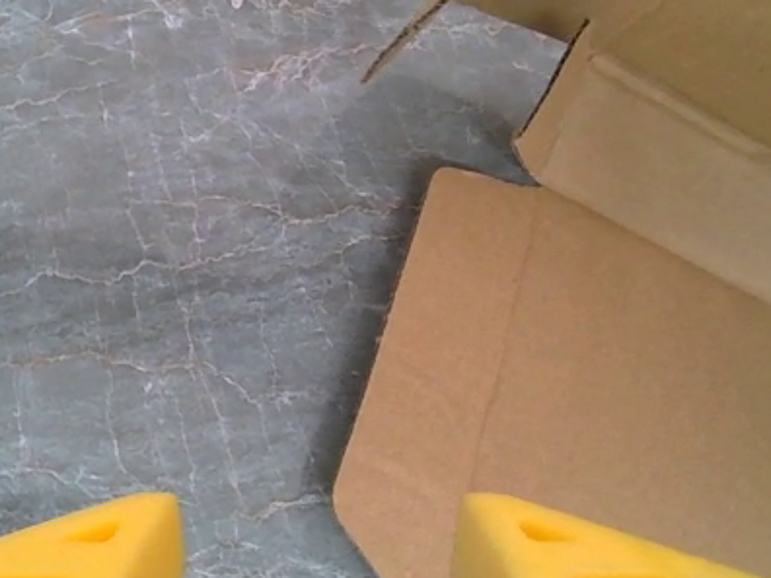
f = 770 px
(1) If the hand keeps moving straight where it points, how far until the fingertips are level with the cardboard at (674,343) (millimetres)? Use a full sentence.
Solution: Along where the gripper points, the separation between its tips and the cardboard at (674,343) is 155 mm.
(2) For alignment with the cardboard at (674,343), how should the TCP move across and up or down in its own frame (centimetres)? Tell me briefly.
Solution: Go 12.3 cm right and 7.2 cm down.
